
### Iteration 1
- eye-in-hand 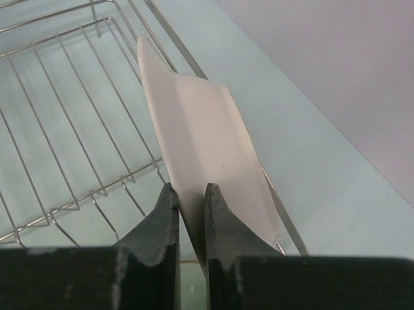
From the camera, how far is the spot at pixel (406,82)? That's 31.0 cm.
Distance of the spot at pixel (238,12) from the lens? Somewhere near 42.4 cm.
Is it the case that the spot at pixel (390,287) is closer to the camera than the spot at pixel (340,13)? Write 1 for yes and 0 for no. 1

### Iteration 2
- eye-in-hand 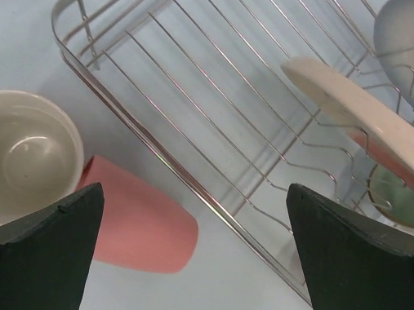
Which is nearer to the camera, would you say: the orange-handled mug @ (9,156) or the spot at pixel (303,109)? The orange-handled mug @ (9,156) is closest.
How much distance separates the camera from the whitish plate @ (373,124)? Somewhere near 17.2 cm.
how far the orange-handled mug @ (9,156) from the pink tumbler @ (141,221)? I'd say 12.3 cm.
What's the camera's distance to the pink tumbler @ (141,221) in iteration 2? I'd say 23.3 cm.

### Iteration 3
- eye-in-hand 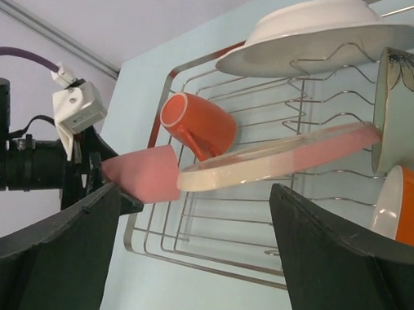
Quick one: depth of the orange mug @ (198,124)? The camera is 45.0 cm from the orange mug @ (198,124).
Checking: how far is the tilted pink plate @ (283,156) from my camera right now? About 24.3 cm from the camera.
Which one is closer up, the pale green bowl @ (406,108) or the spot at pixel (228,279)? Looks like the pale green bowl @ (406,108).
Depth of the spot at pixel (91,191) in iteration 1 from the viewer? It's 34.2 cm away.
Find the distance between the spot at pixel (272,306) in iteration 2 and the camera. The camera is 35.1 cm from the spot at pixel (272,306) in iteration 2.
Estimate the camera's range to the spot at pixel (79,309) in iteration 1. Maybe 3.0 cm.
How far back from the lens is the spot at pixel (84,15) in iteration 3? Roughly 74.4 cm from the viewpoint.
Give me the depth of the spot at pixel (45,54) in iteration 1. 38.8 cm.
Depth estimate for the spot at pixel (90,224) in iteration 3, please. That's 10.7 cm.
